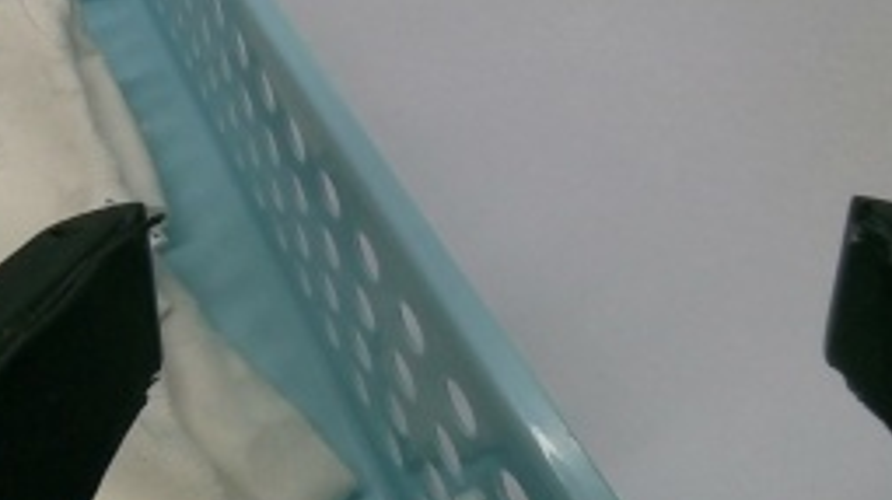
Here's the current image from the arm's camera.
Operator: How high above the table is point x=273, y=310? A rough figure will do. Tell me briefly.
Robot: Its height is 0cm.
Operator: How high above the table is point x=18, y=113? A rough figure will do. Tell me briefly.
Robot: It's 3cm up.
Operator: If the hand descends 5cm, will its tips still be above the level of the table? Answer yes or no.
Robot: yes
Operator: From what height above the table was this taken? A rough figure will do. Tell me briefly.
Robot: The camera is at 17cm.
